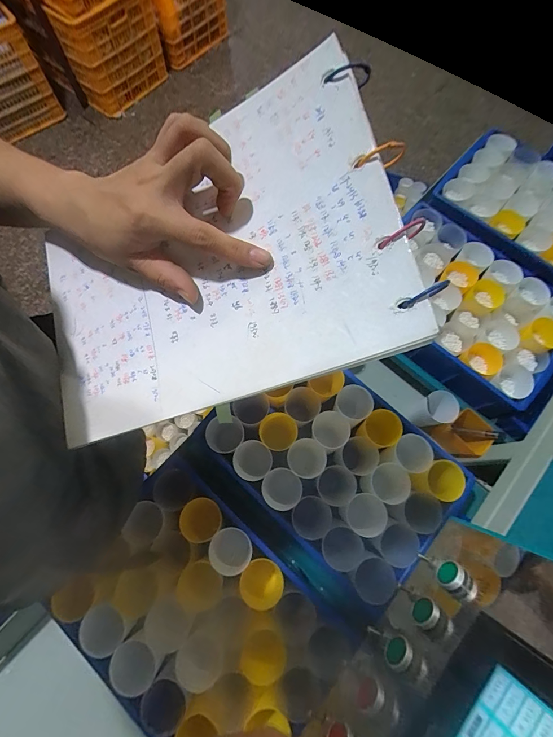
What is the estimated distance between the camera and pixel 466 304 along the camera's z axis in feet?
2.12

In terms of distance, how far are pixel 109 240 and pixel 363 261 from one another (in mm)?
173

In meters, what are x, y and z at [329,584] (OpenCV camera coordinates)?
(0.082, 0.332, 0.509)

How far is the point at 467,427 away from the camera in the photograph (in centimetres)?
65.6

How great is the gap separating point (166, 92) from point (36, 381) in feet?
6.23

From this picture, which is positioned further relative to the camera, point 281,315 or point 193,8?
point 193,8

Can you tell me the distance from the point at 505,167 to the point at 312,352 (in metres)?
0.88

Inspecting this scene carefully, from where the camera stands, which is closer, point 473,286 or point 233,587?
point 233,587

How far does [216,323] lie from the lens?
23.3 centimetres

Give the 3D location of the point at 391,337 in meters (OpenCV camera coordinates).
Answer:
(0.063, -0.017, 0.183)

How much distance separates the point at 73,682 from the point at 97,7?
1.93 m

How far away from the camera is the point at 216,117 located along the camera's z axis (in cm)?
24.6

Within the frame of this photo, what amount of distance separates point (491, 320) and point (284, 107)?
593 mm

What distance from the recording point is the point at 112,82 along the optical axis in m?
1.41

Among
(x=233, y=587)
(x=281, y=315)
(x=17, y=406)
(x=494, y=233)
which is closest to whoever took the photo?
(x=281, y=315)

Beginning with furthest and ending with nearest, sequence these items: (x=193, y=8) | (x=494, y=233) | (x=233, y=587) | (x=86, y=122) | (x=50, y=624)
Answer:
1. (x=86, y=122)
2. (x=193, y=8)
3. (x=494, y=233)
4. (x=50, y=624)
5. (x=233, y=587)

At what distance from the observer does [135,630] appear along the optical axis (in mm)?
458

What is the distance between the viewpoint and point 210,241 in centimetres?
20.8

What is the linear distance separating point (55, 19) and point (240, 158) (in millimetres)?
1755

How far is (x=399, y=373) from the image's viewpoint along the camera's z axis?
75.2 centimetres

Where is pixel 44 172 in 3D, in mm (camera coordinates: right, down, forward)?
(-182, -154, 260)

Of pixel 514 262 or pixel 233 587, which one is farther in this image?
pixel 514 262

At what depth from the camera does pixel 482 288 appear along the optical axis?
67.1 cm
